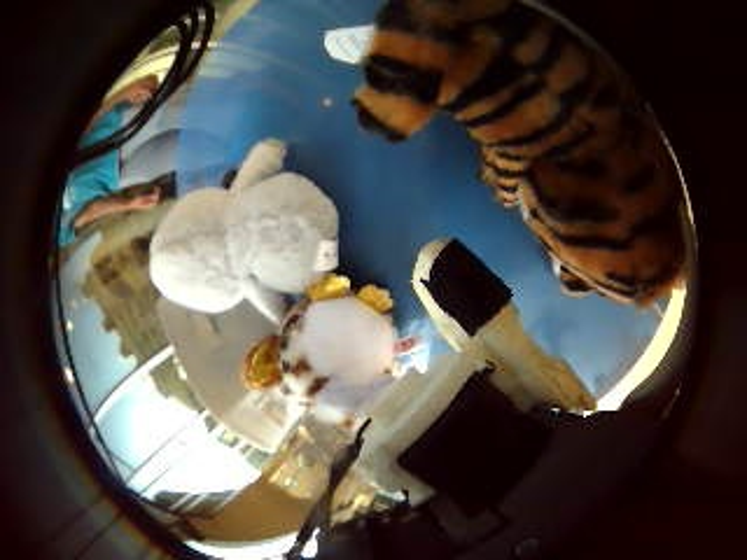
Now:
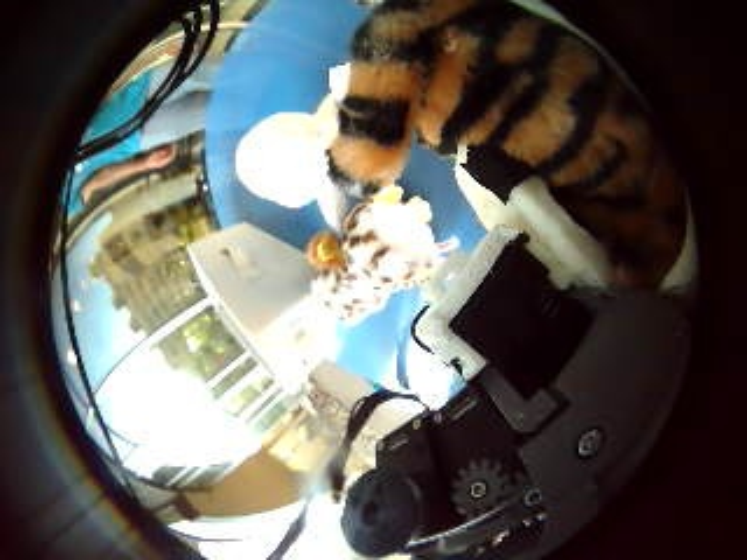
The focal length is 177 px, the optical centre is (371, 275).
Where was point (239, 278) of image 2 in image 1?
[201, 347]
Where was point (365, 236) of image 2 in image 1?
[295, 366]
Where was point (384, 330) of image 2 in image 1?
hidden
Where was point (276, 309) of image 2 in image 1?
[238, 389]
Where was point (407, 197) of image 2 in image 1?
[362, 277]
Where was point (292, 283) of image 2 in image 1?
hidden
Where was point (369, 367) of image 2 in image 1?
hidden
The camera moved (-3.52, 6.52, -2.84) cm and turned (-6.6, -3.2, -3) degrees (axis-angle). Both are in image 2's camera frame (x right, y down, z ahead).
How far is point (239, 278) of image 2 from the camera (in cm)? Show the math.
Match in image 1: (201, 347)
Lens distortion: too large to triangulate
Estimated depth ≈ 22.5 cm
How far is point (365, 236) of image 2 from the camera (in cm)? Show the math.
Match in image 1: (295, 366)
Lens distortion: too large to triangulate
Estimated depth ≈ 12.2 cm
